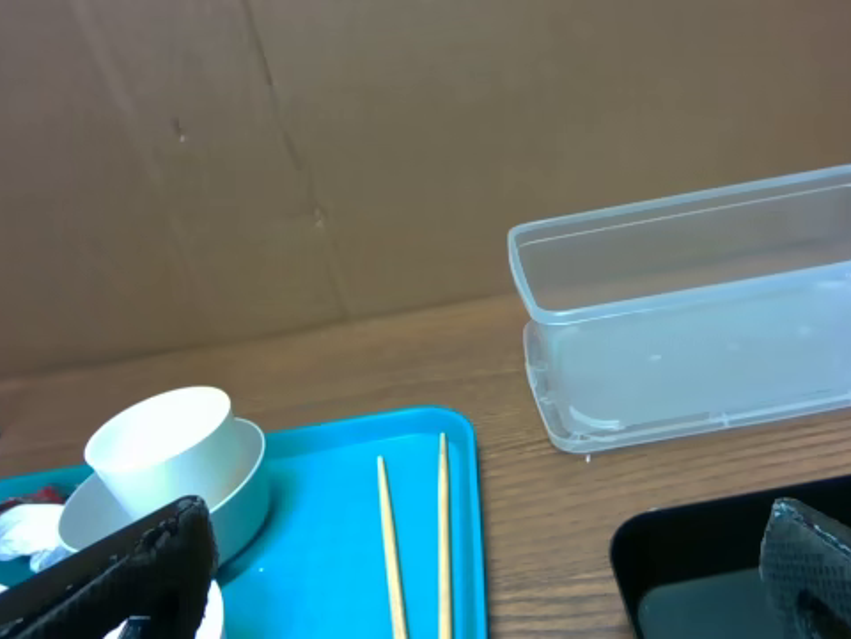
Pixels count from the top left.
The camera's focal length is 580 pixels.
How far must the end effector move forward until its tips are level with the white tissue (inches)? Just the number.
7.6
how far should the hand go to the side and up or down to be in front of the white tissue
[inches]
11.4 left, 7.8 down
Which way should I jog the tool to line it up with the small white cup at [162, 458], left or right?
left
